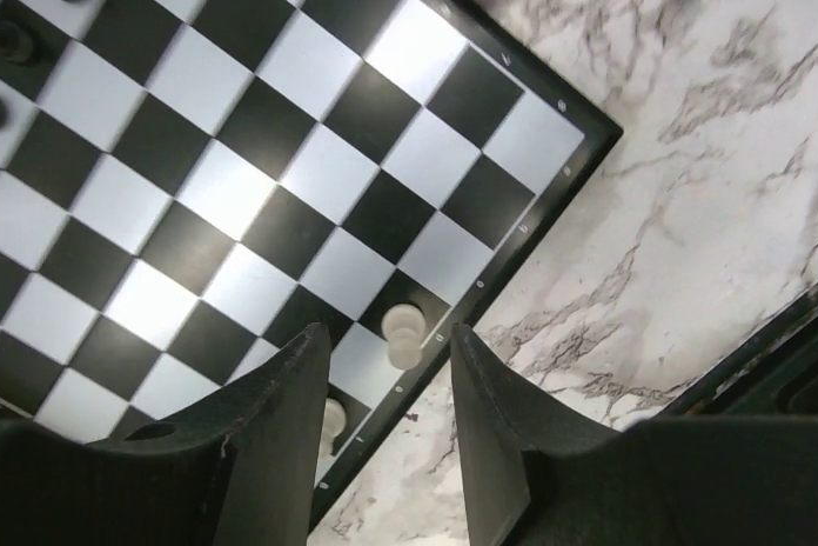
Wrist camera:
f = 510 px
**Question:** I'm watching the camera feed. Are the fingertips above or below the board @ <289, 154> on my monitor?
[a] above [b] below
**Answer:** b

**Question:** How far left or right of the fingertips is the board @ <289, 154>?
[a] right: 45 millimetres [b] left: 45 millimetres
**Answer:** b

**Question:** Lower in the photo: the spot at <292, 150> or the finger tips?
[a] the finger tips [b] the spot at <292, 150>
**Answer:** a

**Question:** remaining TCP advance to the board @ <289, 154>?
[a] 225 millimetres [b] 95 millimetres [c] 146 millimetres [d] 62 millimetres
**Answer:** b

